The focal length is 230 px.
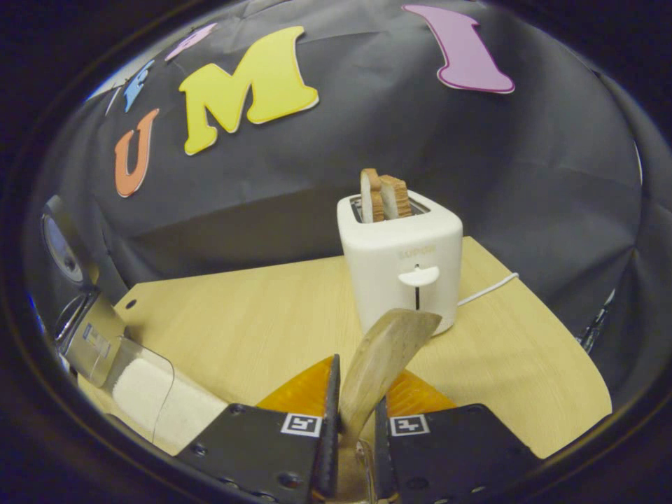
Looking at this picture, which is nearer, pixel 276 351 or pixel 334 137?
pixel 276 351

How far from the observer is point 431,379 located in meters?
0.186

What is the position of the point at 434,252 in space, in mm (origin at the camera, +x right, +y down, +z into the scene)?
(87, -1, 193)

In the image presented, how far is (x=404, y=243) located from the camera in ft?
0.626

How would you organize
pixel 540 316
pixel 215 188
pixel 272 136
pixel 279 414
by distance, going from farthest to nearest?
pixel 215 188 → pixel 272 136 → pixel 540 316 → pixel 279 414

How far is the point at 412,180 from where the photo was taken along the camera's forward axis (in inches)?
14.71

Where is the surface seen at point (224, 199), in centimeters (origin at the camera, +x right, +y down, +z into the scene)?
(-24.3, -13.5, 44.9)

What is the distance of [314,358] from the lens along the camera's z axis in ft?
0.816

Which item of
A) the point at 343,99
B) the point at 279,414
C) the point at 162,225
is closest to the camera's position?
the point at 279,414

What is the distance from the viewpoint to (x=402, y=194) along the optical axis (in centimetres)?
25.9

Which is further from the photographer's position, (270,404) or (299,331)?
(299,331)

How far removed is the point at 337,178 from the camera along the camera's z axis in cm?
39.0

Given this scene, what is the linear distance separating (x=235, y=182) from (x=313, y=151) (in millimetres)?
180

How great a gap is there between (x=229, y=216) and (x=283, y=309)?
0.895 feet

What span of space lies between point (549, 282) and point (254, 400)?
0.623m

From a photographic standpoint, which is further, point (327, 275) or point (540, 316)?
point (327, 275)

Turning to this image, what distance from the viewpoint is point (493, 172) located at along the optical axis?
0.327 metres

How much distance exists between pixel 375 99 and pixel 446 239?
11.60 inches

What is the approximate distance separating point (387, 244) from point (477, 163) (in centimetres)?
30.3

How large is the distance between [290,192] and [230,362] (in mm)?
342

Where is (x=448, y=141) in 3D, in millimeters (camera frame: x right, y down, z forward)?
(183, -220, 316)

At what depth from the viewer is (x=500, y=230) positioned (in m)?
0.381

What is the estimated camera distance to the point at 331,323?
304 millimetres
